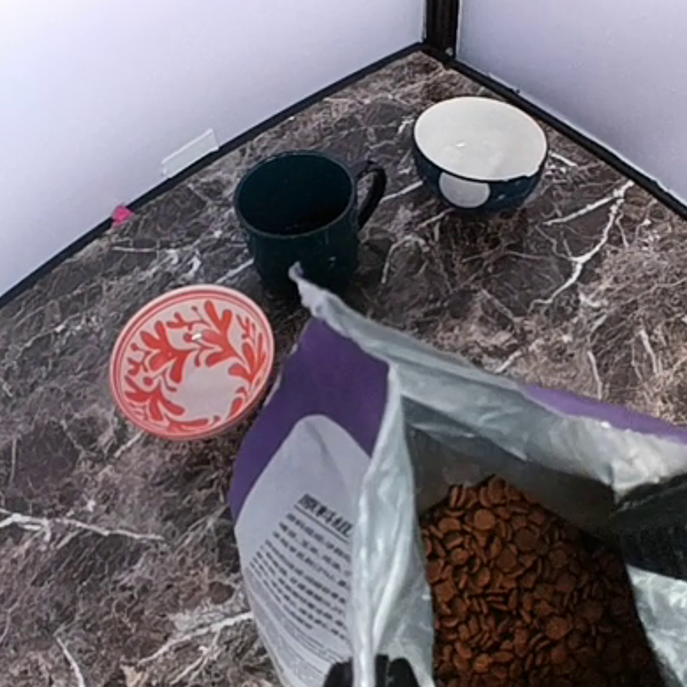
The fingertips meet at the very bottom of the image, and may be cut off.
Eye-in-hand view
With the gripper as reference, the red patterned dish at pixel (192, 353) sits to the left.
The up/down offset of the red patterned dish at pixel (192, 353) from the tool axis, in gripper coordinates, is 0.082 metres down.
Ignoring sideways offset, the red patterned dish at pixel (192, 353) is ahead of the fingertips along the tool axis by 0.336 metres.
